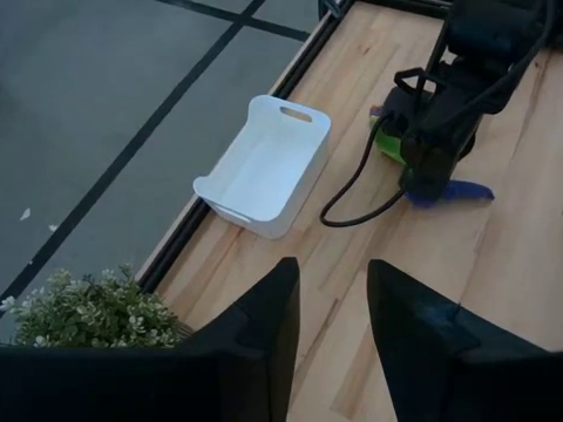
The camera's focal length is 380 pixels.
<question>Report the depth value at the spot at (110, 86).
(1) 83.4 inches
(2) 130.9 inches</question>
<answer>1</answer>
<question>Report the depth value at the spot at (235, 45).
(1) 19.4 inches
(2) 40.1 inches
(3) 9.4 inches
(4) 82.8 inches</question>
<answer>4</answer>
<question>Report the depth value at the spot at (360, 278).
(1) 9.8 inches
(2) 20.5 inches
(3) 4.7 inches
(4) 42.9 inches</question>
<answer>2</answer>
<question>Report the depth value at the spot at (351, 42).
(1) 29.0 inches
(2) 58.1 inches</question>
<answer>1</answer>
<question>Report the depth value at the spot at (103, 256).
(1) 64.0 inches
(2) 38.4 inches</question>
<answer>1</answer>
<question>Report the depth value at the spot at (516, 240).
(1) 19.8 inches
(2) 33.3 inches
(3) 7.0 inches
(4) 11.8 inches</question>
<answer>1</answer>
